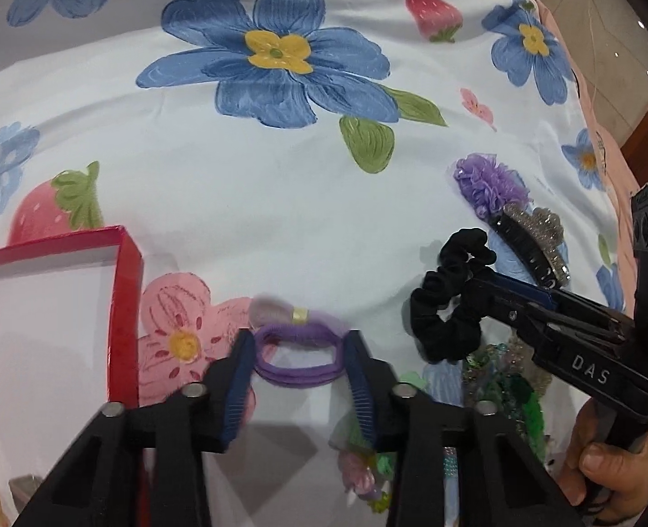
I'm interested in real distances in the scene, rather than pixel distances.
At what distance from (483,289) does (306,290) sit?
0.103m

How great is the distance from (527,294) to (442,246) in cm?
7.2

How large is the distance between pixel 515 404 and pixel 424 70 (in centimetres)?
41.4

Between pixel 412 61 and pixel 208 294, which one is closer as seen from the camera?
pixel 208 294

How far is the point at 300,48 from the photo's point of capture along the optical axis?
250mm

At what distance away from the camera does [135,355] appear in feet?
0.346

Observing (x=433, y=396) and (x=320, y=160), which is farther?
(x=320, y=160)

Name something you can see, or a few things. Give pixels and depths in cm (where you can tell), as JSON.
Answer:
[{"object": "red box", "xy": [38, 331]}, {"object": "purple hair tie", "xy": [295, 354]}, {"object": "floral cloth", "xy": [265, 193], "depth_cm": 16.3}, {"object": "scrunchie", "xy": [443, 317], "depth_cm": 15.6}]

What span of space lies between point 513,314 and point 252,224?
15.4 centimetres

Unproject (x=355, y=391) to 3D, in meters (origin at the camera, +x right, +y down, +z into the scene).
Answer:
(0.012, 0.045, 0.091)

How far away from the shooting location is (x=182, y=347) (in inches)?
4.66

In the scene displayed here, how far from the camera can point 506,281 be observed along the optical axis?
14.6 cm

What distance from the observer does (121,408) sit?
2.29 inches

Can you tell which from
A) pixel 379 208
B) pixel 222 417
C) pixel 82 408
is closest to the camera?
pixel 222 417

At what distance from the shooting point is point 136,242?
0.131 metres

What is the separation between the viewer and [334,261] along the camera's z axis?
15.7 centimetres

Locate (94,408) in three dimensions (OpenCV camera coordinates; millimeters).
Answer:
(-110, 72, 89)

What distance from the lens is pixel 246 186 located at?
162mm
